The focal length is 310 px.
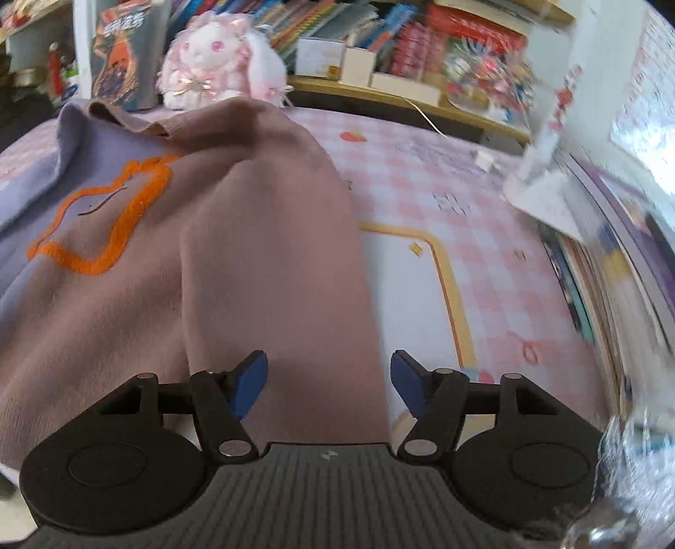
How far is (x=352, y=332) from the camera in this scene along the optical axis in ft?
0.545

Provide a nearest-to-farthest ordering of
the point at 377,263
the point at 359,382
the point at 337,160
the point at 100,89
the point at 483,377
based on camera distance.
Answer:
the point at 359,382 → the point at 483,377 → the point at 377,263 → the point at 337,160 → the point at 100,89

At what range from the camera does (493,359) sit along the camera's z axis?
0.640 ft

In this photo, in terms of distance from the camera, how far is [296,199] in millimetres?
217

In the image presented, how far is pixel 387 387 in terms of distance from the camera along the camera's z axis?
0.162 m

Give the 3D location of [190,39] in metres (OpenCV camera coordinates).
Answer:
(-0.205, -0.366, 0.340)

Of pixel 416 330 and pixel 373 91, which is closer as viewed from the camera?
pixel 416 330

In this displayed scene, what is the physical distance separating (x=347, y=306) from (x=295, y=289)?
31 millimetres

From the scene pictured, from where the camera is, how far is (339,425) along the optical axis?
0.138 m

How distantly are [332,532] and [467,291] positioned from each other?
0.231m

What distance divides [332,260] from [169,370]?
0.366 feet

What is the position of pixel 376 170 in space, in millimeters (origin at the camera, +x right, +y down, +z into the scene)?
(57, -127, 343)

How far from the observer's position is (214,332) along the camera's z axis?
14.7 centimetres

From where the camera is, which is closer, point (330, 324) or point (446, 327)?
point (330, 324)

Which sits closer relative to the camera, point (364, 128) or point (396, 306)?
point (396, 306)

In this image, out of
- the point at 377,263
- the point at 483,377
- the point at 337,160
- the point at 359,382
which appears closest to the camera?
the point at 359,382

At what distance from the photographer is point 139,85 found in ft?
1.311

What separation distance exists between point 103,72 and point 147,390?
0.640m

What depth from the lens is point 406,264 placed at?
24.6 centimetres

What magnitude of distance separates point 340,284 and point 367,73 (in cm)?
46.9

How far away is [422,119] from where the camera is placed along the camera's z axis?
0.498 metres

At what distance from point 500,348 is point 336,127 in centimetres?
37.0

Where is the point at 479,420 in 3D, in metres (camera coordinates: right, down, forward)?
(0.091, 0.083, 0.159)
